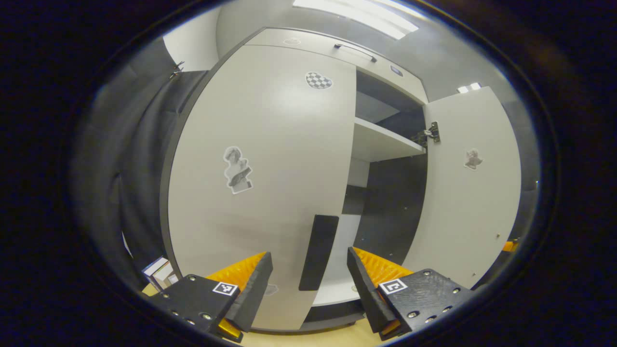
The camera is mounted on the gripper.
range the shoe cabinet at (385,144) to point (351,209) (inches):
12.6
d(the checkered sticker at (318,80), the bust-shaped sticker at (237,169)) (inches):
8.6
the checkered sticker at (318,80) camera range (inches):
8.9
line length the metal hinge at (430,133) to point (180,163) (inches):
21.0
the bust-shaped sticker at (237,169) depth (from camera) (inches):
7.4
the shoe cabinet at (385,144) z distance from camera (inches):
14.0
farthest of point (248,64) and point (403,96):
point (403,96)
